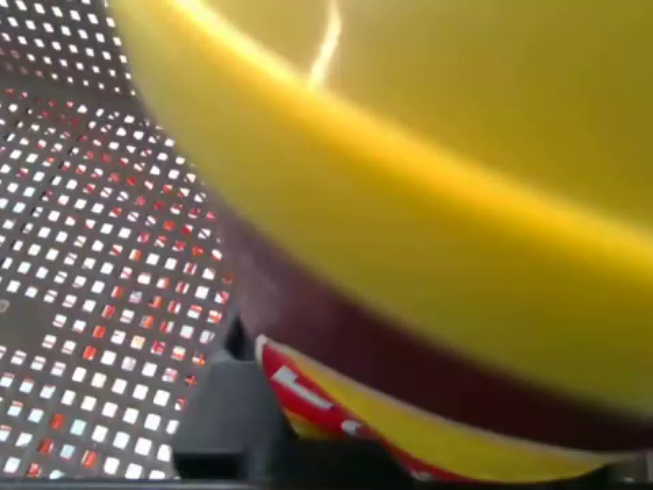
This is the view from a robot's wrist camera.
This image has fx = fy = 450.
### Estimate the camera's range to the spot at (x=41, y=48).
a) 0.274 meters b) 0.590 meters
a

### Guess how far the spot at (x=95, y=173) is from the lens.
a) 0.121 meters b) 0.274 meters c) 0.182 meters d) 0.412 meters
b

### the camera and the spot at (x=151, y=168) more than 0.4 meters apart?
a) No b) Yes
a

